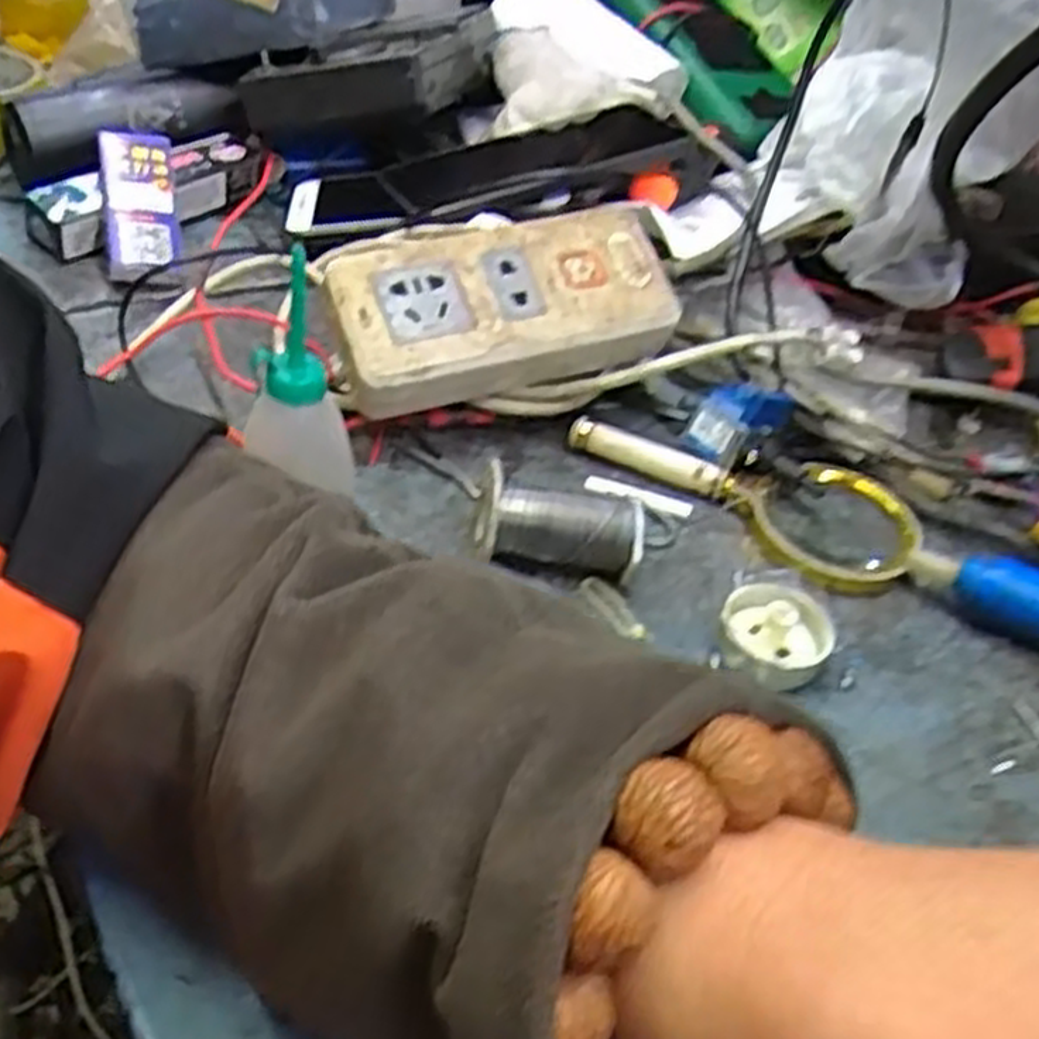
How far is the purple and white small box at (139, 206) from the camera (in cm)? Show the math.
Opposite edges: (121, 131), (133, 281)
Real size ≈ 7.9 cm
Size in the image = √((133 - 121)² + (281 - 131)²) = 150 px
Focal length ≈ 1080 px
Depth = focal length · real size / size in the image = 1080 · 7.9 / 150 = 56.9 cm
